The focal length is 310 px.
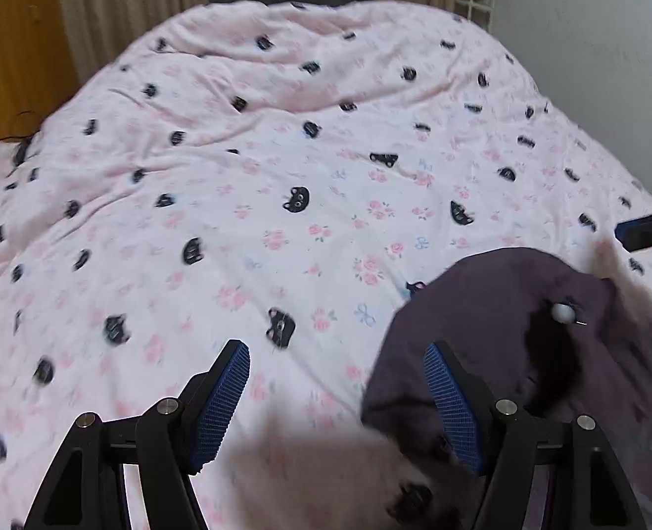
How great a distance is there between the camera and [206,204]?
1.090 ft

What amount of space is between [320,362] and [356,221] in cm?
14.3

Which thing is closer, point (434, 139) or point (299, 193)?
point (299, 193)

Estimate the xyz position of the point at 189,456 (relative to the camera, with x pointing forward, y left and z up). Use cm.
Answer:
(5.7, 3.3, -4.5)

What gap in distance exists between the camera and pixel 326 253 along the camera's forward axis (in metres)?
0.277

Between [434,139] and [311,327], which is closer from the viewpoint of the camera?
[311,327]

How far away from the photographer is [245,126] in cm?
42.9

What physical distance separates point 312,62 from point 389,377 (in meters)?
0.472

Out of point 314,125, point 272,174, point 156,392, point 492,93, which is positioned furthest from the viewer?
point 492,93

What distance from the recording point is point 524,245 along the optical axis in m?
0.272

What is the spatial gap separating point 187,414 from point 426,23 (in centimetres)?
72.7

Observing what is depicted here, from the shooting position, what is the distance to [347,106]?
0.452m

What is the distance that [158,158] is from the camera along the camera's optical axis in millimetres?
407

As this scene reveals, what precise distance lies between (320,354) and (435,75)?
50.8 cm

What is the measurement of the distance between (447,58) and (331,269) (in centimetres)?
50.0

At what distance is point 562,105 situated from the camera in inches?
40.21

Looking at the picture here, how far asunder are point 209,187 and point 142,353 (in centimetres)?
21.4

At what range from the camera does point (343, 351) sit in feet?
0.723

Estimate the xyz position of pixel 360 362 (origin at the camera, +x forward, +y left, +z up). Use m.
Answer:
(0.215, -0.025, -0.071)

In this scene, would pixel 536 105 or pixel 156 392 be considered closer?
pixel 156 392

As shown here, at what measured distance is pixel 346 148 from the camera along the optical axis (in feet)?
1.219

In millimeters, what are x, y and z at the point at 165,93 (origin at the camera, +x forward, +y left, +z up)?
(401, 272, 289)

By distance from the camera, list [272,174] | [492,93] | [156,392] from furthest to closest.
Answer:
[492,93] → [272,174] → [156,392]
